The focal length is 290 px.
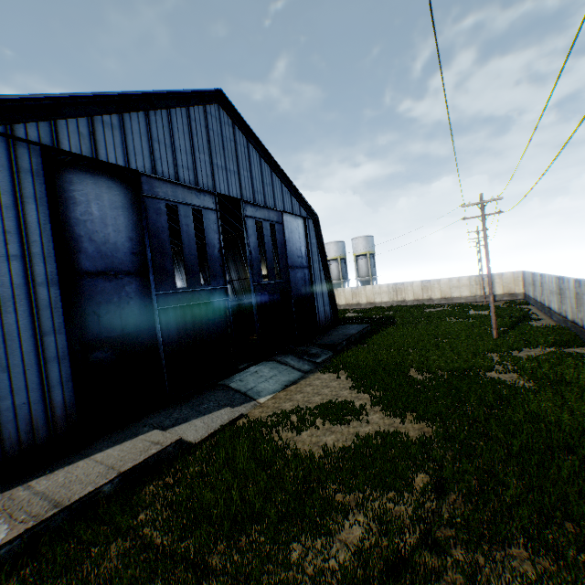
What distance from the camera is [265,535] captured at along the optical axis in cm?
622

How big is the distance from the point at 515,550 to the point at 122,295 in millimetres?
14324

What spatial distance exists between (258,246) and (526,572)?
59.0ft

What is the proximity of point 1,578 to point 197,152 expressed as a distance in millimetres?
16996

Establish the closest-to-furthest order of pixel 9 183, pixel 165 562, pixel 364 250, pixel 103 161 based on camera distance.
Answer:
pixel 165 562 → pixel 9 183 → pixel 103 161 → pixel 364 250

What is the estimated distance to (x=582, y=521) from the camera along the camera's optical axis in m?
5.74

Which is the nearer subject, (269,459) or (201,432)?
(269,459)

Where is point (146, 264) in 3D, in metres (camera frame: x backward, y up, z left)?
(-13.66, 1.30, 6.81)

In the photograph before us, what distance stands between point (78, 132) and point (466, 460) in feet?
55.6

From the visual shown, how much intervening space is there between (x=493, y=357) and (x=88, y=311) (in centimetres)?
2021

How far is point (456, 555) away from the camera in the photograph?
553 centimetres

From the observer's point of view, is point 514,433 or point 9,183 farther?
point 9,183

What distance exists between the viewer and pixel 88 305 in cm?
1147

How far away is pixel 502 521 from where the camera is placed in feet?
18.6

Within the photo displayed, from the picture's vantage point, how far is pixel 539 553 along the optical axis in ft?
17.7

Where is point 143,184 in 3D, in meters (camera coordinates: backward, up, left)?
(-13.15, 4.87, 6.72)

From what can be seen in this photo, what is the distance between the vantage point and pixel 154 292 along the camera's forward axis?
43.0 ft

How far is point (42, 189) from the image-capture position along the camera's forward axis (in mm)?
10133

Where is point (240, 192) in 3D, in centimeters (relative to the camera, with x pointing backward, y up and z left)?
(-1905, 652, 336)

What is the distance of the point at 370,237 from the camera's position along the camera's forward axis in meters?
53.9

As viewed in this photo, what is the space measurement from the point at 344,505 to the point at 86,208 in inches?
530

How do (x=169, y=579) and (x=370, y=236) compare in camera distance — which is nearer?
(x=169, y=579)

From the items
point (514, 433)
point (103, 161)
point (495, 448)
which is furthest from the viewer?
point (103, 161)
